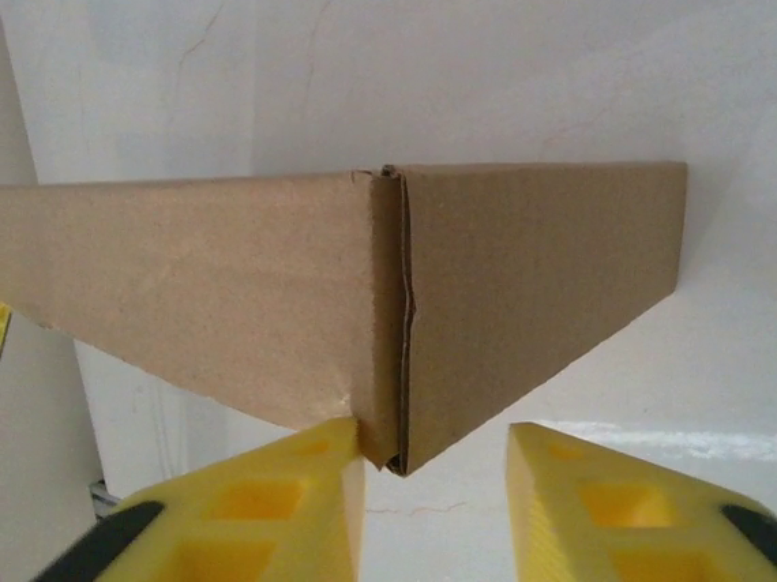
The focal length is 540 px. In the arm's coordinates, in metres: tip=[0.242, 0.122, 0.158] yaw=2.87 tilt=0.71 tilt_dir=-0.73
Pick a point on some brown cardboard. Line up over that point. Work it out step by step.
Brown cardboard: at (406, 299)
Spot straight below the gripper: (462, 432)
Error right in the picture ~ -0.003 m
Error up in the picture ~ 0.027 m
Picture right, in the arm's axes = (cos(yaw), sin(yaw)) = (cos(2.87), sin(2.87)) = (-0.963, 0.268)
Picture up, in the arm's axes = (-sin(yaw), cos(yaw)) = (-0.268, -0.963)
Move = error right * picture right + error up * picture up = -0.003 * (-0.963, 0.268) + 0.027 * (-0.268, -0.963) = (-0.004, -0.027) m
Target = tip + move = (0.242, 0.122) + (-0.004, -0.027) = (0.238, 0.095) m
Distance to move = sqrt((-0.004)**2 + (-0.027)**2) = 0.027 m
Lined up before the move (within 0.02 m)? 0.027 >= 0.02, so no
